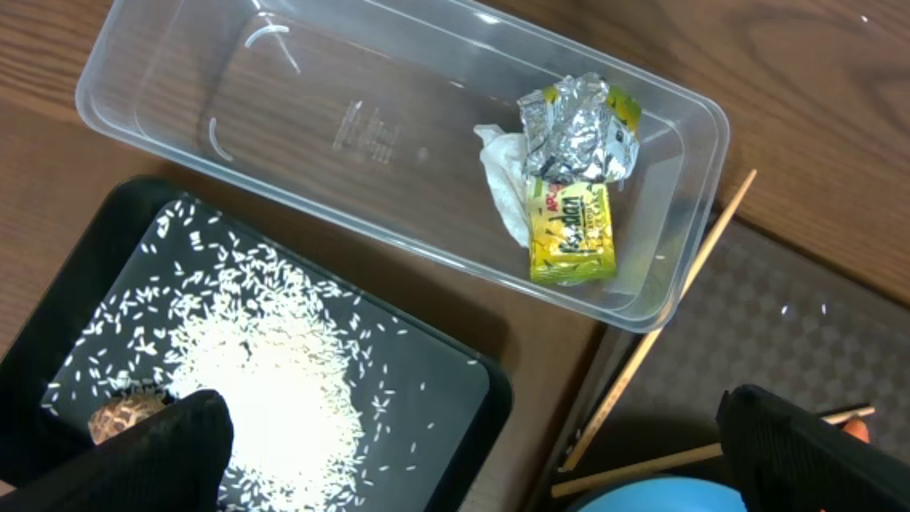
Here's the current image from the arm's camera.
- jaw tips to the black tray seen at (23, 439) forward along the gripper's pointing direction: 15.4 cm
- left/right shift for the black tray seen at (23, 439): 27.6 cm left
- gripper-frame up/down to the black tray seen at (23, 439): 17.9 cm down
